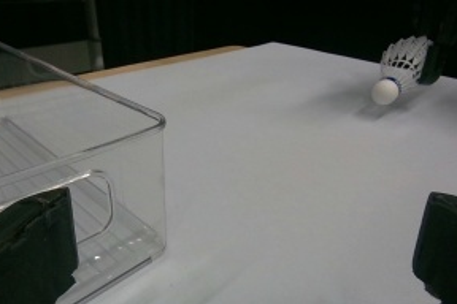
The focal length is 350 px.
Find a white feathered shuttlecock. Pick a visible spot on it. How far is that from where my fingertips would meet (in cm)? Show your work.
Where the fingertips would meet: at (242, 213), depth ≈ 11.4 cm
White feathered shuttlecock: at (402, 59), depth ≈ 37.1 cm
Ahead = object depth − fingertip depth = 37.1 − 11.4 = 25.7 cm
Right of the fingertips ≈ 19.6 cm
Down from the fingertips ≈ -15.0 cm
Distance = √(ahead² + right² + down²) = √(25.7² + 19.6² + (-15.0)²) = 35.6 cm
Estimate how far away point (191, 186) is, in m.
0.256
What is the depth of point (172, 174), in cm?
26.7
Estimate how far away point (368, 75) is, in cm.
53.7
